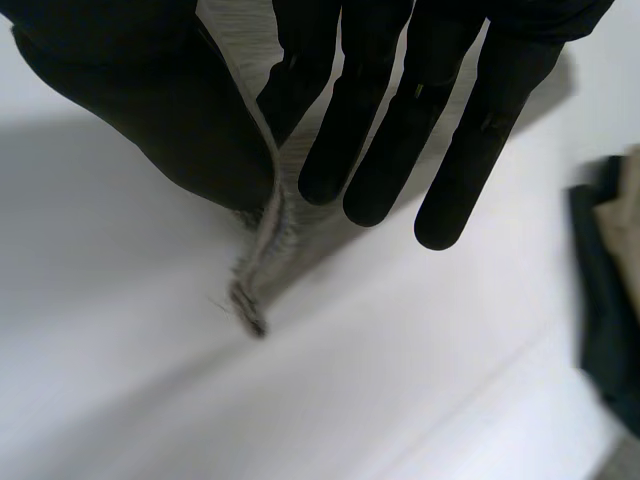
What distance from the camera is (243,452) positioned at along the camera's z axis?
0.178 metres

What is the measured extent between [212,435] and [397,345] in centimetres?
11.0

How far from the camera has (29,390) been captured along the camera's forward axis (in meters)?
0.143

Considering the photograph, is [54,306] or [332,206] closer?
[54,306]

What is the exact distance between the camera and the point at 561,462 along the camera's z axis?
29.4 cm

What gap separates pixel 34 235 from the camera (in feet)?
0.485

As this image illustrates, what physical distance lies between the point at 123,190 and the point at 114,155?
16 millimetres

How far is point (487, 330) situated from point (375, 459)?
115 millimetres

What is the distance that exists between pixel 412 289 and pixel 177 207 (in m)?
0.142

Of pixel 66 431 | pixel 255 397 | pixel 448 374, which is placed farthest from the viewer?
pixel 448 374

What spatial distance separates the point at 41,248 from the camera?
148 mm

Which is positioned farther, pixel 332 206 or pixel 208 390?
pixel 332 206

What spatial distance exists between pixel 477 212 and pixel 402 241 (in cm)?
7.2

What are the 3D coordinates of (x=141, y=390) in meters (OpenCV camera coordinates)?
(-0.072, 0.063, 0.161)

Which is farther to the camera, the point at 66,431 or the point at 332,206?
the point at 332,206

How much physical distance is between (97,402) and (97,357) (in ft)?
0.057

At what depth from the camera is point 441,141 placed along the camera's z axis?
260mm

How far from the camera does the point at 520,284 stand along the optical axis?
0.287 metres

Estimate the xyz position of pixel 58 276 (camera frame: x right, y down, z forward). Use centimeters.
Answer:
(-9.9, 1.5, 15.0)

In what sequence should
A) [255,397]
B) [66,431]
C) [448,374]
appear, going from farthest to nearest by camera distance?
1. [448,374]
2. [255,397]
3. [66,431]

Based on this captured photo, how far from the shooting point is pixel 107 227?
0.160 meters

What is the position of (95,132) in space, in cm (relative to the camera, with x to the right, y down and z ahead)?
(-9.2, -4.3, 16.3)

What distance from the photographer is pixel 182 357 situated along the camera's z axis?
170 mm
